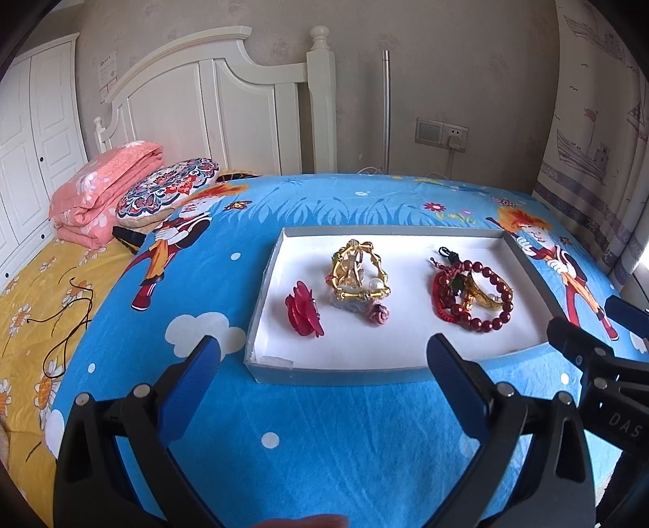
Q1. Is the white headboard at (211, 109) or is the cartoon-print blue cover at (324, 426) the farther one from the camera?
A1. The more distant is the white headboard.

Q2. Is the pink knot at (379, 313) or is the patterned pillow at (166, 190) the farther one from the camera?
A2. The more distant is the patterned pillow.

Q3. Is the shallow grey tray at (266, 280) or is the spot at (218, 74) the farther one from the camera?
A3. The more distant is the spot at (218, 74).

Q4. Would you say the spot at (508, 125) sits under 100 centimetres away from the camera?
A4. yes

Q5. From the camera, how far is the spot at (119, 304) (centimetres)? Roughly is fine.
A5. About 24 centimetres.

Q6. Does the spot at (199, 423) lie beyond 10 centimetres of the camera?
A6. yes

